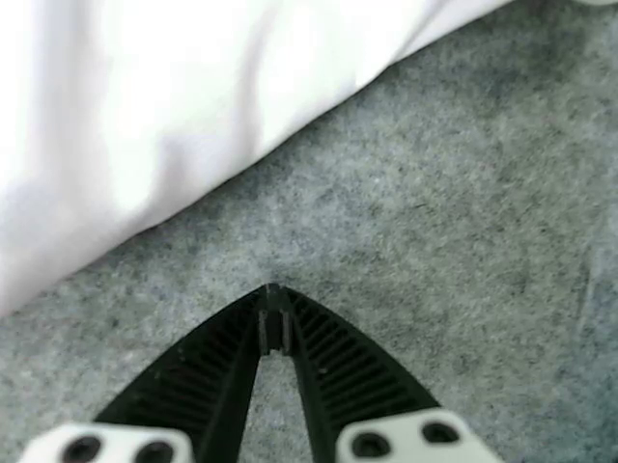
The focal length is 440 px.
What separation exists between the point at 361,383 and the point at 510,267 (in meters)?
0.07

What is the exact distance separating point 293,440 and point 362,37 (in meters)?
0.11

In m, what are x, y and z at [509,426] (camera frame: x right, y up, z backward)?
(0.064, -0.061, -0.134)

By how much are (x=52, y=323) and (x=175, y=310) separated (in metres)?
0.03

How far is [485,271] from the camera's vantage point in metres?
0.13

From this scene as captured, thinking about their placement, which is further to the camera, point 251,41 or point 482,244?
point 482,244

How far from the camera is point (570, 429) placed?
0.14 m

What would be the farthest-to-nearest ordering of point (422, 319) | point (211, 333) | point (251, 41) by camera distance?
point (422, 319)
point (211, 333)
point (251, 41)

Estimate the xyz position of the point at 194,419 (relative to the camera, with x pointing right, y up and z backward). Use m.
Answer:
(-0.019, -0.035, -0.081)

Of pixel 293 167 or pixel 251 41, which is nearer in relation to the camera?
pixel 251 41

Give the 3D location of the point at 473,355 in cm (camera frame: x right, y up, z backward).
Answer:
(5.2, -3.8, -13.1)

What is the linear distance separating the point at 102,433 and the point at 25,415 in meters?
0.07

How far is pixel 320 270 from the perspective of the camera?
0.412ft

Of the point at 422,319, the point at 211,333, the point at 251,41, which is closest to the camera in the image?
the point at 251,41

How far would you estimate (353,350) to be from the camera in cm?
9.8

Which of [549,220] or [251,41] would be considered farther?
[549,220]

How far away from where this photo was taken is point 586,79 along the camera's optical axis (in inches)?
4.66

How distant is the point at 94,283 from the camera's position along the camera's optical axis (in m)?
0.12

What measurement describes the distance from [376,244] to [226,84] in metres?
0.06

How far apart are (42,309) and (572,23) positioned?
16.2 cm

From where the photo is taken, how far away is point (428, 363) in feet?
0.43

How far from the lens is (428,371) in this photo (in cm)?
13.1

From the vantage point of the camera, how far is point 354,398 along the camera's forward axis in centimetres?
8.5
